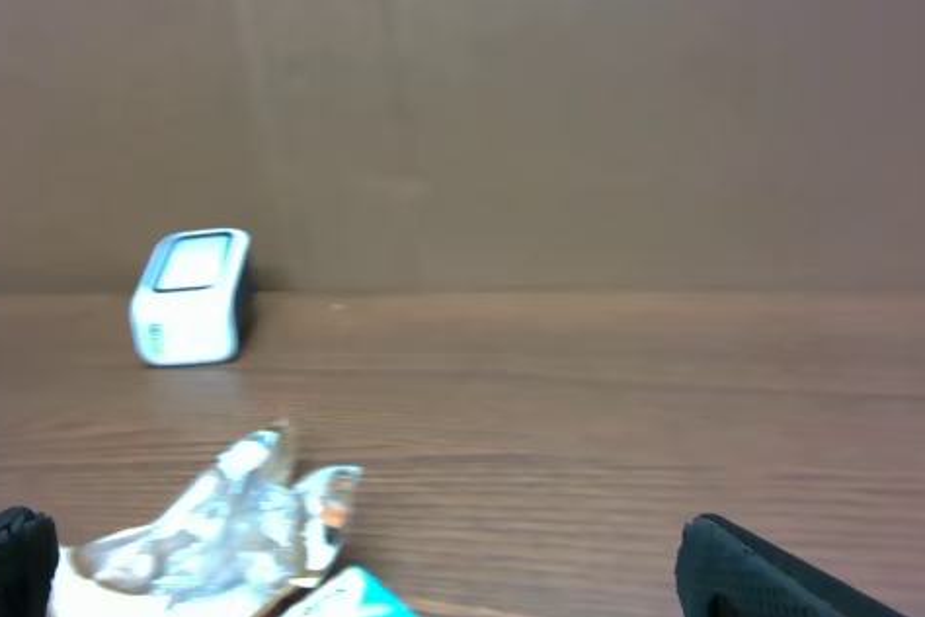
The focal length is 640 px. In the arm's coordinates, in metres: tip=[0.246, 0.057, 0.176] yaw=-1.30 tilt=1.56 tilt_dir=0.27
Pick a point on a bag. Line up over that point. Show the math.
Bag: pixel (217, 537)
Going straight down, the gripper lands: below the picture
Gap right in the picture ≈ -0.103 m
Gap up in the picture ≈ 0.173 m
Picture right, in the arm's axes = (cos(yaw), sin(yaw)) = (cos(-1.30), sin(-1.30)) = (0.267, -0.964)
Picture up, in the arm's axes = (-sin(yaw), cos(yaw)) = (0.964, 0.267)
Move = gap right * picture right + gap up * picture up = -0.103 * (0.267, -0.964) + 0.173 * (0.964, 0.267) = (0.139, 0.145) m
Target = tip + move = (0.246, 0.057) + (0.139, 0.145) = (0.385, 0.202) m
Distance to move = sqrt(0.139^2 + 0.145^2) = 0.201 m
Lined up already (within 0.02 m)? 0.201 >= 0.02, so no
